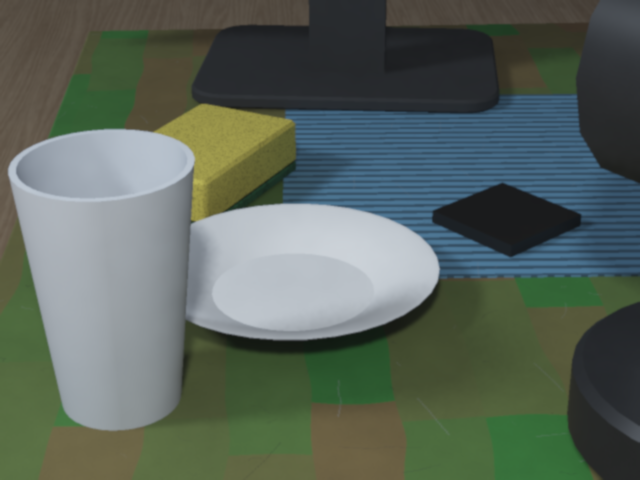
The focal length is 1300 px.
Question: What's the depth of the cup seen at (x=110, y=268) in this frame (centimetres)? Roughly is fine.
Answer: approximately 52 cm

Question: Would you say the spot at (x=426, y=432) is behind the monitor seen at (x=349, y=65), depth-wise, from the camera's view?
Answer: no

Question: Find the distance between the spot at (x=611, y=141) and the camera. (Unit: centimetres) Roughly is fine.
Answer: approximately 50 cm

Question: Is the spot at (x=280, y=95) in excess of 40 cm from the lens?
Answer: yes

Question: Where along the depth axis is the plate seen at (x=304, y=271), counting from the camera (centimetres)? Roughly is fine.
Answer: approximately 69 cm

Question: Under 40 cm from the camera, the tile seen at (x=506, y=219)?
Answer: no

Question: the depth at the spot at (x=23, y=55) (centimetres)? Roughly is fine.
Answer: approximately 301 cm

